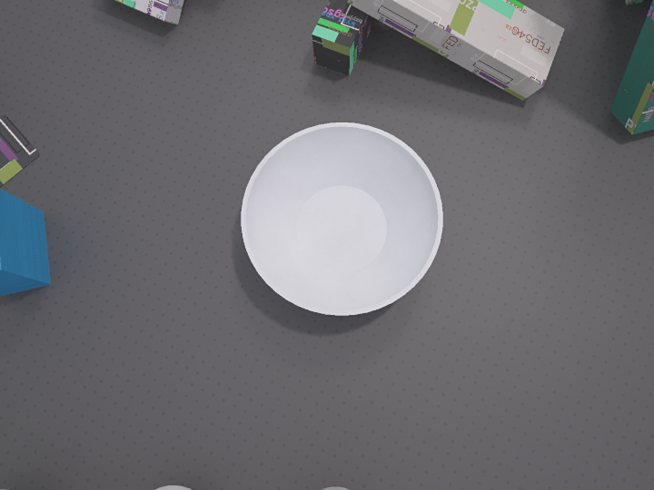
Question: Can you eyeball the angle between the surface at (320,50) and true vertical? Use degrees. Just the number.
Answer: 0

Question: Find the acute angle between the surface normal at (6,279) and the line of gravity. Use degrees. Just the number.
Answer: 90

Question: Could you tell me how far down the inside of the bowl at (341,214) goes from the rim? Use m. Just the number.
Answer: 0.037

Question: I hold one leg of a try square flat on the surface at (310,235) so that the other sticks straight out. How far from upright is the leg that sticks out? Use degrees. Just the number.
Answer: 0

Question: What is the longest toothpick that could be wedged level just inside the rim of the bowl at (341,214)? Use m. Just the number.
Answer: 0.140

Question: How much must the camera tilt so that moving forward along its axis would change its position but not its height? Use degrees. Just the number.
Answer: 76

